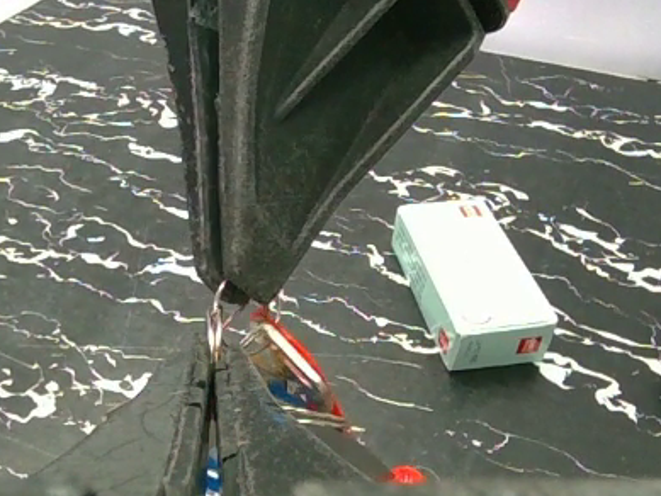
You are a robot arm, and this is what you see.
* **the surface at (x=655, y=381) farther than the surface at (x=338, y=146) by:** 10.4 inches.
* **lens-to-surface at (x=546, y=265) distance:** 19.3 inches.
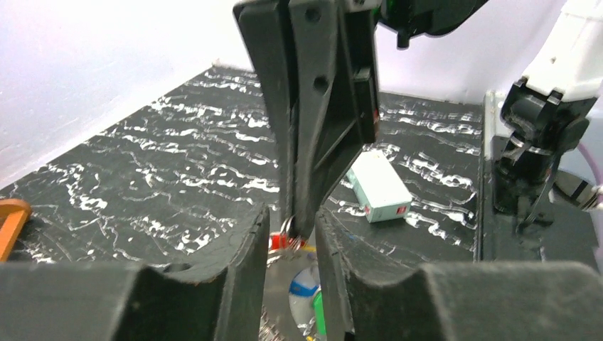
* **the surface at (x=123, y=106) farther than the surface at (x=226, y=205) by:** 9.0 inches.
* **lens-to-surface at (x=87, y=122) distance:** 24.4 inches.
